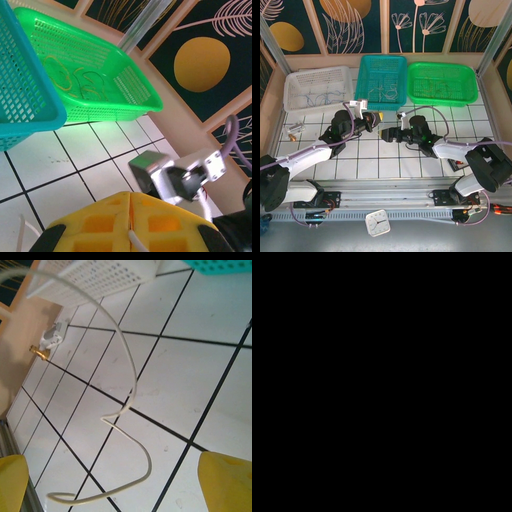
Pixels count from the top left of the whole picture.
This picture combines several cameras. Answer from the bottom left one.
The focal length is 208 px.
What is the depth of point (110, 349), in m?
0.338
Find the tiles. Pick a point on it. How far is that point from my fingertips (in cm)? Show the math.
Where the fingertips would meet: pixel (111, 464), depth ≈ 9.3 cm
Tiles: pixel (186, 380), depth ≈ 21.7 cm
Ahead = object depth - fingertip depth = 21.7 - 9.3 = 12.4 cm
Right of the fingertips ≈ 8.1 cm
Down from the fingertips ≈ -4.2 cm
Distance = √(ahead² + right² + down²) = √(12.4² + 8.1² + (-4.2)²) = 15.4 cm
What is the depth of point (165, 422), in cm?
21.6
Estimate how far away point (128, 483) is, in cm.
22.0
